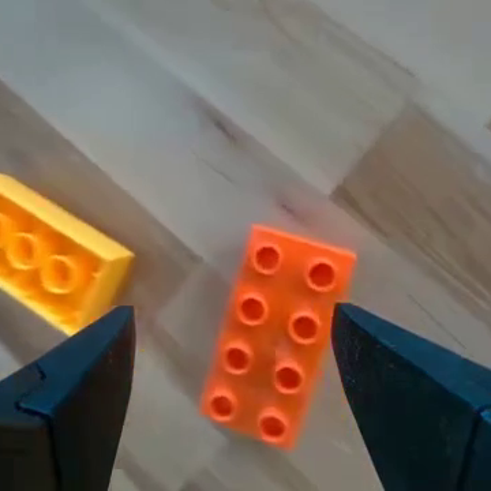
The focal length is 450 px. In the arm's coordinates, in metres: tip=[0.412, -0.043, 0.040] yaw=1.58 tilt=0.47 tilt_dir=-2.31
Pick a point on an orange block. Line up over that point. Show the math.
Orange block: pixel (295, 272)
Spot straight below the gripper: (258, 307)
Error right in the picture ~ 0.010 m
Error up in the picture ~ 0.011 m
Picture right, in the arm's axes = (cos(yaw), sin(yaw)) = (cos(1.58), sin(1.58)) = (-0.009, 1.000)
Picture up, in the arm's axes = (-sin(yaw), cos(yaw)) = (-1.000, -0.009)
Move = error right * picture right + error up * picture up = 0.010 * (-0.009, 1.000) + 0.011 * (-1.000, -0.009) = (-0.011, 0.010) m
Goal = tip + move = (0.412, -0.043) + (-0.011, 0.010) = (0.401, -0.033) m
Length of the move = sqrt((-0.011)**2 + 0.010**2) = 0.015 m
Lined up to begin with (within 0.02 m)? 0.015 < 0.02, so yes
